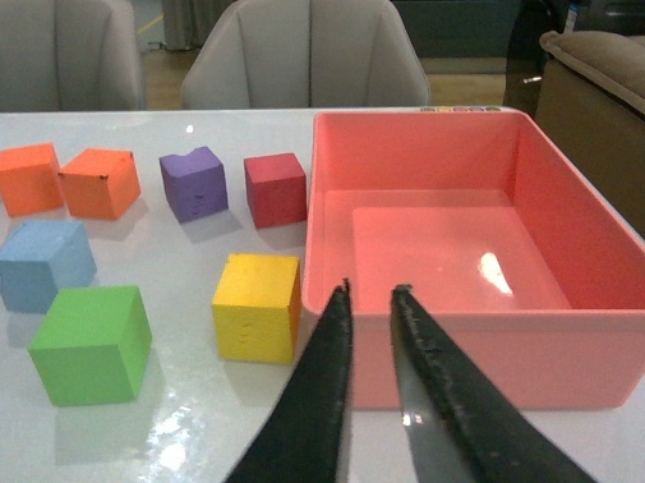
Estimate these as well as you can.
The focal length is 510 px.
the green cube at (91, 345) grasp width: 9.1 cm
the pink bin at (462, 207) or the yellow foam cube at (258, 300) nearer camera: the yellow foam cube
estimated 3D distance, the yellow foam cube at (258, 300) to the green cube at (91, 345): 12.0 cm
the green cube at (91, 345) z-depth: 35.1 cm
